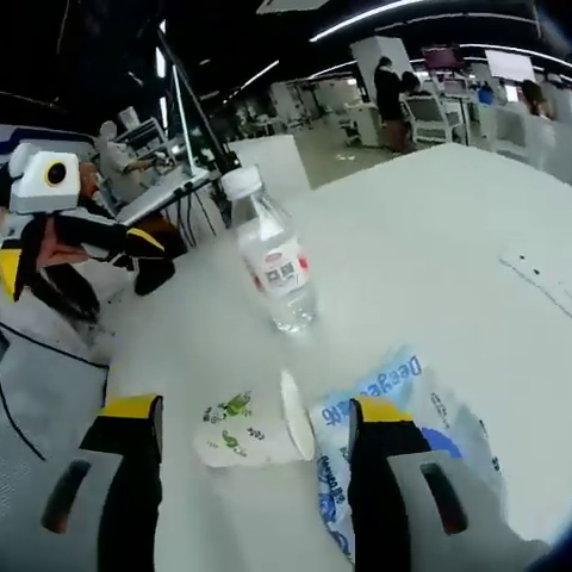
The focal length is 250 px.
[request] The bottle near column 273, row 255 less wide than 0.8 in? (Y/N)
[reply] N
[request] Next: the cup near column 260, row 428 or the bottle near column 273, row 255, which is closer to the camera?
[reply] The cup sits closer.
